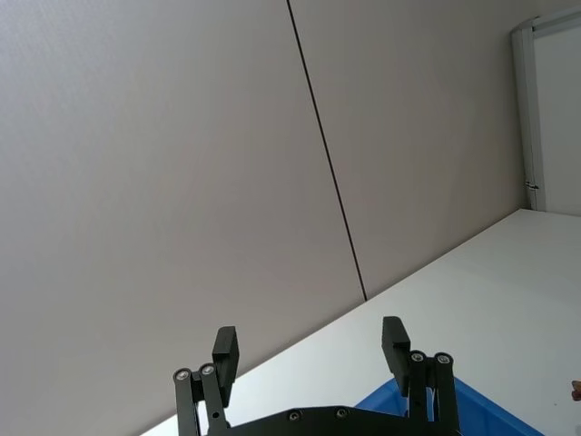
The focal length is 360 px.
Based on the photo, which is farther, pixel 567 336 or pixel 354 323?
pixel 354 323

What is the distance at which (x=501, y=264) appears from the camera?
58.2cm

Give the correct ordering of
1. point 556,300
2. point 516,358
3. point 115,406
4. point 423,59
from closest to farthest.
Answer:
1. point 516,358
2. point 115,406
3. point 556,300
4. point 423,59

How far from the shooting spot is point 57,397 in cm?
41.4

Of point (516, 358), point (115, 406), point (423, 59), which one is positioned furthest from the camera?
point (423, 59)

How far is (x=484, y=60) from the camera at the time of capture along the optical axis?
24.97 inches

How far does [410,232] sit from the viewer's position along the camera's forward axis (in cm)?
62.6

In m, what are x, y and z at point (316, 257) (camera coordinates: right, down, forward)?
(0.037, 0.069, 0.550)

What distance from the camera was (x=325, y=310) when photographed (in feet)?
1.870

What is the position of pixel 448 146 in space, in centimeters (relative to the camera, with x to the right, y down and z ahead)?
(27.8, -11.7, 63.1)

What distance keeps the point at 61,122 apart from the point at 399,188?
0.486m

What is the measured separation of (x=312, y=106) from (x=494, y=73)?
15.07 inches

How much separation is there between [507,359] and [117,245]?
47.8 centimetres

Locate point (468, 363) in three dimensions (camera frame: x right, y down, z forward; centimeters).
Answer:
(21.1, 18.0, 42.2)

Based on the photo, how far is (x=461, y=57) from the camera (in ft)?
2.005

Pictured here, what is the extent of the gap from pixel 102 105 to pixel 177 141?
0.089 metres

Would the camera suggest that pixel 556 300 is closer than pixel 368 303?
Yes

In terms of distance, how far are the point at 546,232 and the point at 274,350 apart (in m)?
0.518

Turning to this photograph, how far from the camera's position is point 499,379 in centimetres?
39.0

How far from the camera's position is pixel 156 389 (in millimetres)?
463

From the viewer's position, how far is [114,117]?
407 millimetres

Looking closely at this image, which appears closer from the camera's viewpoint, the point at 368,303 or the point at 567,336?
the point at 567,336

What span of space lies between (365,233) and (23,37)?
50.0 cm
